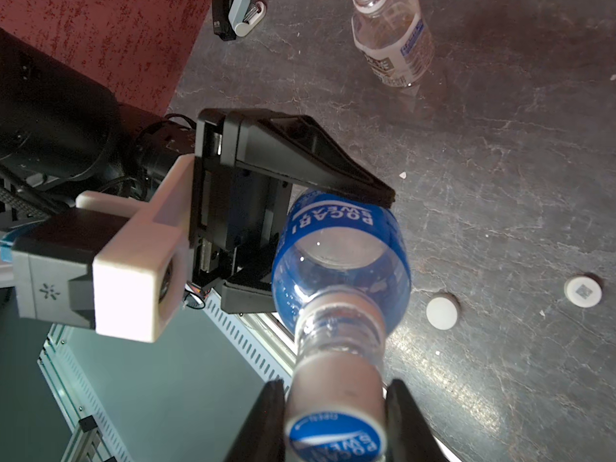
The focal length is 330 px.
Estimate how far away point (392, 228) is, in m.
0.157
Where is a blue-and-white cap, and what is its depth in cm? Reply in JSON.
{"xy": [334, 426], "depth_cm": 7.9}
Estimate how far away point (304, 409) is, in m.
0.080
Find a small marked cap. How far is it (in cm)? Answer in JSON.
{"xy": [582, 291], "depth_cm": 33.9}
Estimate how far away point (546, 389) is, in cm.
35.5
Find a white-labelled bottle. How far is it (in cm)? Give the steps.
Pixel: (395, 30)
Edges: (353, 36), (422, 13)
Size in pixels = sqrt((422 - 353)^2 + (36 - 13)^2) = 73 px
Actual size: about 6.0 cm
Distance from the camera = focal length * actual size / size in pixels = 330 * 6.0 / 73 = 27.1 cm
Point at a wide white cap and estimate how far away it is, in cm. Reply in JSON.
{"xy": [442, 312], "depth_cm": 40.0}
